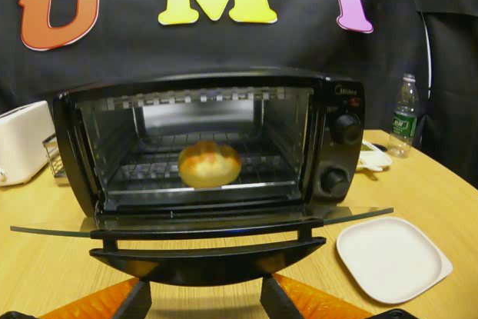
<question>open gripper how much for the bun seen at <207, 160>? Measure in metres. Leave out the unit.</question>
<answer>0.070</answer>
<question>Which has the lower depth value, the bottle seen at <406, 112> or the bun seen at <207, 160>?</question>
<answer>bun</answer>
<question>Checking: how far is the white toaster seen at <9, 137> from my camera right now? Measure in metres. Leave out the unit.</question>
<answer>0.350</answer>
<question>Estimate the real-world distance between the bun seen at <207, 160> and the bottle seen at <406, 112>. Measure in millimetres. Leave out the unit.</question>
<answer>444</answer>
